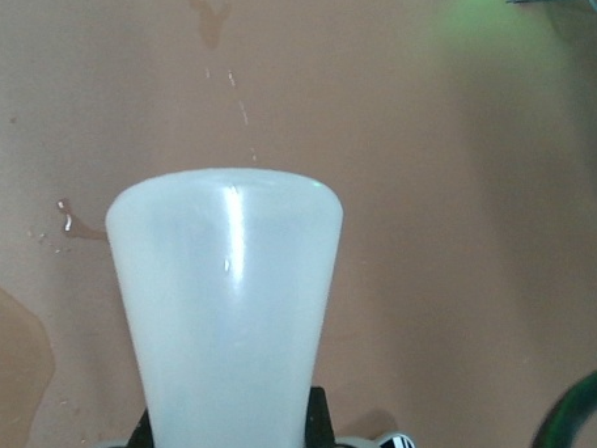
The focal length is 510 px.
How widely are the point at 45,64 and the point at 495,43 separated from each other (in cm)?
43.8

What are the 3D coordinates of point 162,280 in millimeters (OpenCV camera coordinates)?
(-33, 14, 123)

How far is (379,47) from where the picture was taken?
45.0cm

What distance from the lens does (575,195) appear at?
0.570 metres

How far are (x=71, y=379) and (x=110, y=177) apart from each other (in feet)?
0.406

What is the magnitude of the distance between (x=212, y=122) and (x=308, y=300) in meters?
0.252

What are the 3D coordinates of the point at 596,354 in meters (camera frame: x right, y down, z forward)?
(0.316, 0.139, 0.549)

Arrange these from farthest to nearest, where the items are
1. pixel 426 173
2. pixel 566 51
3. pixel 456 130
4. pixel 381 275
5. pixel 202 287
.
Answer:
pixel 566 51 → pixel 456 130 → pixel 426 173 → pixel 381 275 → pixel 202 287

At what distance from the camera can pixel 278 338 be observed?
0.124 metres

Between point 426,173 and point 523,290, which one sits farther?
point 523,290

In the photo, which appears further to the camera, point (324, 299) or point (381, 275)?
point (381, 275)

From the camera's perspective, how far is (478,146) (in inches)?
19.64

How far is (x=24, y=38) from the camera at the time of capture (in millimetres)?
298

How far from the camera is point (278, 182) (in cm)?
12.6

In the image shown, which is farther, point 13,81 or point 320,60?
point 320,60

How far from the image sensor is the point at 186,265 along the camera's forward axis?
0.398ft

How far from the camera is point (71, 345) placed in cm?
28.9

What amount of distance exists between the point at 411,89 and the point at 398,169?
7.9 cm

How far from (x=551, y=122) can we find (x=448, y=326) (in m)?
0.277

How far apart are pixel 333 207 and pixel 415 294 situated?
31.2cm

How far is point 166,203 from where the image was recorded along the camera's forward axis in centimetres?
12.4

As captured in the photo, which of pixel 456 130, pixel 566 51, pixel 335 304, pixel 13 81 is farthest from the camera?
pixel 566 51

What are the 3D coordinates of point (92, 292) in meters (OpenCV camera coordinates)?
(-0.125, 0.042, 0.300)
